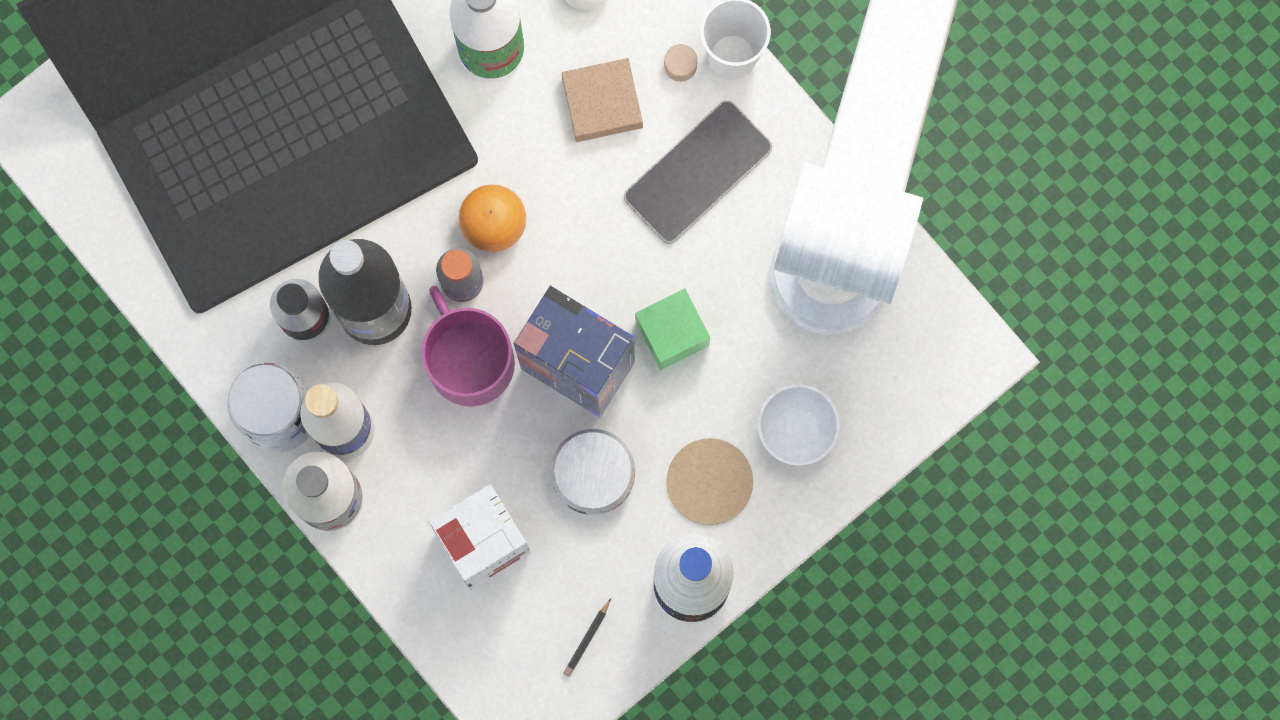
As far as I can tell, the jar at [268, 407] is 2.95 m from the camera.
The actual distance between the bottle at [365, 291] and the jar at [268, 407] is close to 0.18 m.
The depth of the bottle at [365, 291] is 2.86 m.
The camera sees the cup at [734, 37] at a depth of 3.12 m.
The camera is separated from the spot at [677, 483] by 3.05 m.
Of the spot at [1261, 303] and the spot at [322, 79], the one in front from the camera's view is the spot at [322, 79].
The spot at [545, 244] is at a depth of 3.09 m.
